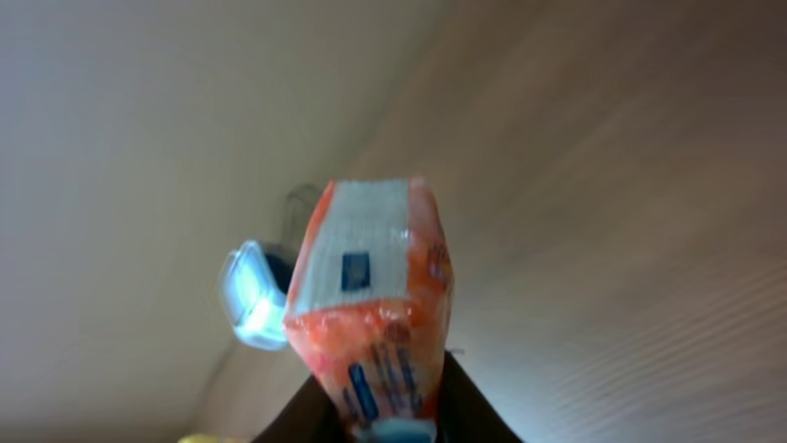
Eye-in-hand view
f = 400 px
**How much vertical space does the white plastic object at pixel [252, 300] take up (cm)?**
9.1

